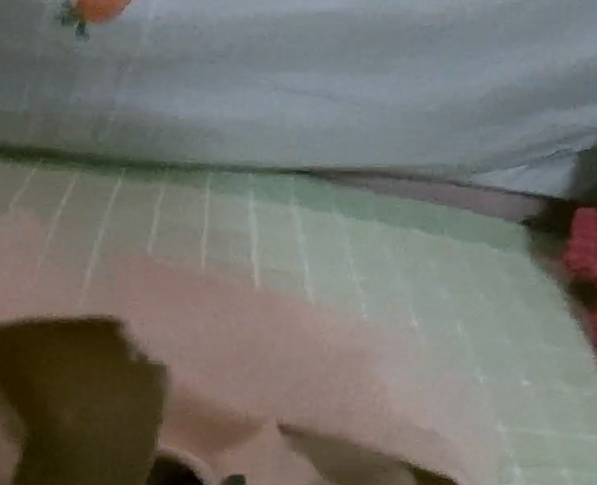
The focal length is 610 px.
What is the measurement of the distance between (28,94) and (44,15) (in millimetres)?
78

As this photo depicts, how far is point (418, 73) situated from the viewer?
0.494m

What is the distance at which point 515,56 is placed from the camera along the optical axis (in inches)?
19.06

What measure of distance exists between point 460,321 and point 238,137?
9.60 inches

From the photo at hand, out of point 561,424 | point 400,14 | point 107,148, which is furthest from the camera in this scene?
point 107,148

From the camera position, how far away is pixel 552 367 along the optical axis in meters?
0.445

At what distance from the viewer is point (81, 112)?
494 mm

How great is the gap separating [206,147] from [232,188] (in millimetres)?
45

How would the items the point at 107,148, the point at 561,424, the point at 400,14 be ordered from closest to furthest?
the point at 561,424 < the point at 400,14 < the point at 107,148

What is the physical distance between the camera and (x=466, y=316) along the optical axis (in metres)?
0.472

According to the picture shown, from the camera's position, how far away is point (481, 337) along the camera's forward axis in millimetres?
452

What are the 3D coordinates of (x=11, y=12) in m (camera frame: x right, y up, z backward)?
(-0.220, 0.193, -0.424)

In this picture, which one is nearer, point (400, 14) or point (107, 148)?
point (400, 14)

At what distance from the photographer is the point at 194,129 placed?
518mm

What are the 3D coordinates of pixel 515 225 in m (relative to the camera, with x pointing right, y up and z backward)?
(0.245, 0.025, -0.656)

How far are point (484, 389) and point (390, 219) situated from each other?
0.730 ft

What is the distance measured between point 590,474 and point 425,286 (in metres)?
0.204

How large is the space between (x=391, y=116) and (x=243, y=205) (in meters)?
0.153

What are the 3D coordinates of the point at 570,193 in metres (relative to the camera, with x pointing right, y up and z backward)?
(0.302, 0.063, -0.628)

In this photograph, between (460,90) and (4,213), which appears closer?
(4,213)

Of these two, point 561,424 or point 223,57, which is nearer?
point 561,424

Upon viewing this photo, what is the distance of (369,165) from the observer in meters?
0.575

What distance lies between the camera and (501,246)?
604mm
